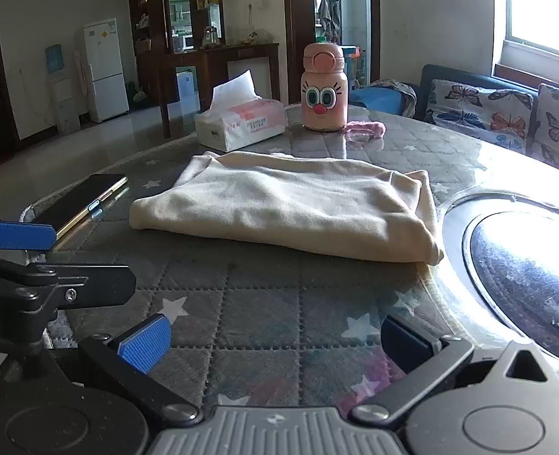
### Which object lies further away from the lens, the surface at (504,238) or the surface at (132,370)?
the surface at (504,238)

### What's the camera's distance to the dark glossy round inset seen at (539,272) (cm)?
22.7 cm

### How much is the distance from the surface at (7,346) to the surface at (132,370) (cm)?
5.3 cm

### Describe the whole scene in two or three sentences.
A beige cloth lies partly folded on a table with a dark, quilted-looking cover patterned with stars, with black gripper parts with blue pads in the foreground. Around the cloth are a phone-like dark object, a box of tissues, a pink bottle with a cartoon face and a pink band. Behind the table is a home interior with a white fridge, a wooden table and a blue sofa with patterned cushions.

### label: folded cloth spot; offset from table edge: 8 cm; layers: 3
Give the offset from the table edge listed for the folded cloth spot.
8 cm

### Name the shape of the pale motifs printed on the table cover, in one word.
Star

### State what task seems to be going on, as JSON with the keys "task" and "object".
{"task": "folding or spreading out a cloth", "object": "beige cloth"}

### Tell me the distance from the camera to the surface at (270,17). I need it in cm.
240.0 cm

